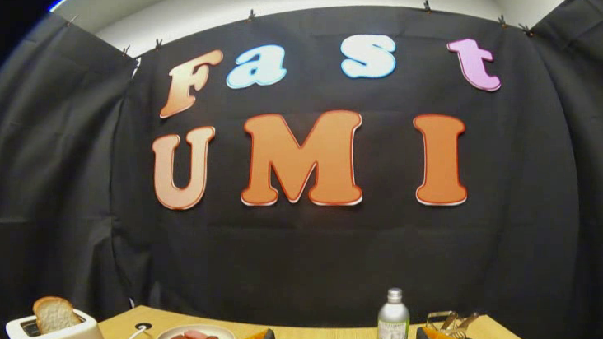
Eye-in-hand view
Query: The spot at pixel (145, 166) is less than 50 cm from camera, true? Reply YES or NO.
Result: NO
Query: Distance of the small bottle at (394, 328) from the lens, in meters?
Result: 0.369
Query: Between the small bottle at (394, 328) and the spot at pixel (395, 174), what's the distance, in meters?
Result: 0.490
